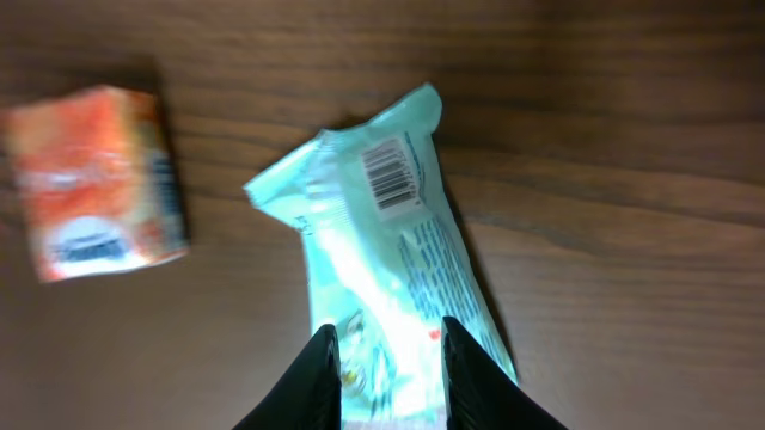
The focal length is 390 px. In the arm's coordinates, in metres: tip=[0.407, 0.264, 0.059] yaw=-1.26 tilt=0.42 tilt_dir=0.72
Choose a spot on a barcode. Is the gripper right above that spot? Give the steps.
Barcode: at (386, 163)
Spot straight below the gripper: (403, 299)
Offset right in the image ≈ -0.008 m
Offset up in the image ≈ 0.052 m
Image right, in the arm's axes = (cos(yaw), sin(yaw)) = (cos(-1.26), sin(-1.26)) = (0.306, -0.952)
Image up, in the arm's axes = (-sin(yaw), cos(yaw)) = (0.952, 0.306)
Move = offset right × image right + offset up × image up = -0.008 × (0.306, -0.952) + 0.052 × (0.952, 0.306) = (0.047, 0.024) m
Goal = tip + move = (0.407, 0.264) + (0.047, 0.024) = (0.454, 0.288) m
Length of the move = √(0.047² + 0.024²) = 0.053 m
Lined up (within 0.02 m)? 0.053 ≥ 0.02, so no
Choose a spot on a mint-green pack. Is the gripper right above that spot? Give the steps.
Mint-green pack: at (352, 190)
Spot straight below the gripper: (403, 299)
Offset right in the image ≈ -0.019 m
Offset up in the image ≈ 0.041 m
Image right, in the arm's axes = (cos(yaw), sin(yaw)) = (cos(-1.26), sin(-1.26)) = (0.306, -0.952)
Image up, in the arm's axes = (-sin(yaw), cos(yaw)) = (0.952, 0.306)
Move = offset right × image right + offset up × image up = -0.019 × (0.306, -0.952) + 0.041 × (0.952, 0.306) = (0.033, 0.031) m
Goal = tip + move = (0.407, 0.264) + (0.033, 0.031) = (0.440, 0.295) m
Length of the move = √(0.033² + 0.031²) = 0.045 m
Lined up (within 0.02 m)? 0.045 ≥ 0.02, so no
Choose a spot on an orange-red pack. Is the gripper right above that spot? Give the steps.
Orange-red pack: at (86, 145)
Spot straight below the gripper: (403, 299)
Offset right in the image ≈ -0.120 m
Offset up in the image ≈ 0.058 m
Image right, in the arm's axes = (cos(yaw), sin(yaw)) = (cos(-1.26), sin(-1.26)) = (0.306, -0.952)
Image up, in the arm's axes = (-sin(yaw), cos(yaw)) = (0.952, 0.306)
Move = offset right × image right + offset up × image up = -0.120 × (0.306, -0.952) + 0.058 × (0.952, 0.306) = (0.018, 0.132) m
Goal = tip + move = (0.407, 0.264) + (0.018, 0.132) = (0.425, 0.396) m
Length of the move = √(0.018² + 0.132²) = 0.133 m
Lined up (within 0.02 m)? 0.133 ≥ 0.02, so no
